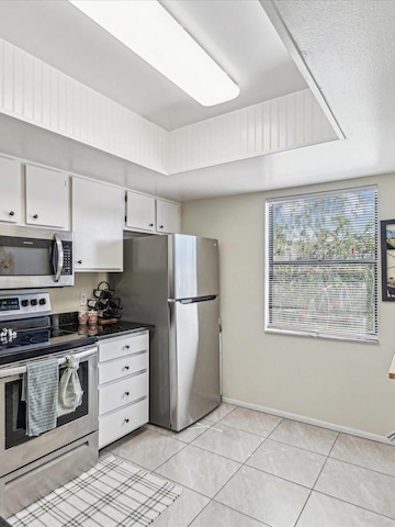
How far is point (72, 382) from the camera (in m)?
2.252
